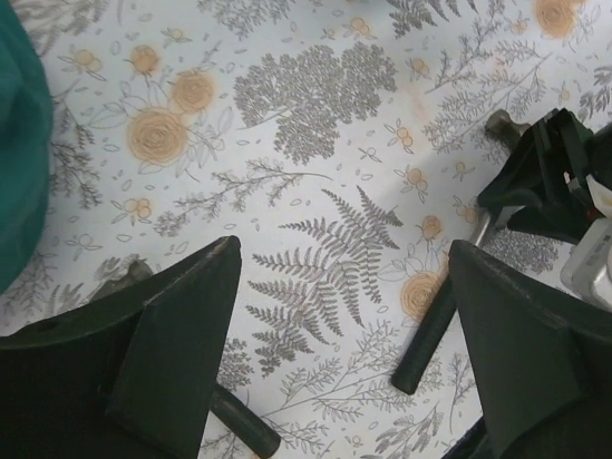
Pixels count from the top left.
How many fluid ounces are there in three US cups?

Three US cups make 24 US fluid ounces.

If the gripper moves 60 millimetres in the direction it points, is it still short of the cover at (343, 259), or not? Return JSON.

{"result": true}

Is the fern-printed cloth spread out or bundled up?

Spread out

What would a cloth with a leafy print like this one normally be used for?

Covering a table

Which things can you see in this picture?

Patterned cloth, dark-handled tools, teal item, black gripper parts

